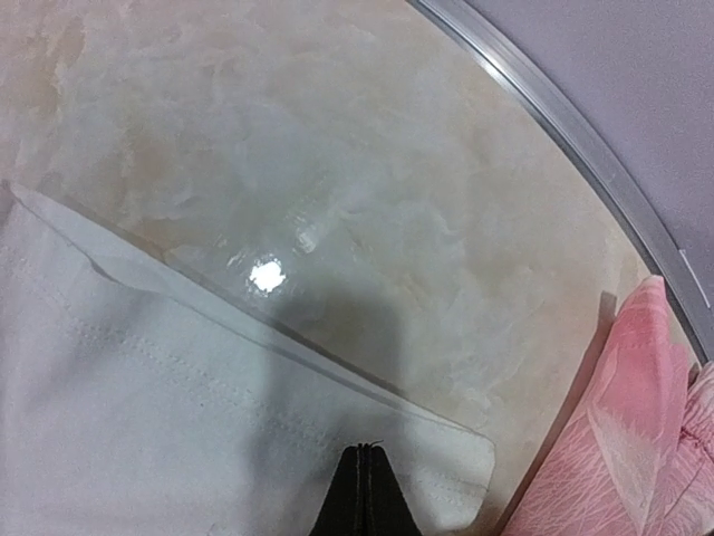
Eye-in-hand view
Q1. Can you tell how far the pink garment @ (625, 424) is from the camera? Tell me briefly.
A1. About 3.4 inches.

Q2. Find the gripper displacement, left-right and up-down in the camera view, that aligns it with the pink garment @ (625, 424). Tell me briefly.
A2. Needs 3.0 inches to the right and 0.4 inches up to point at the pink garment @ (625, 424).

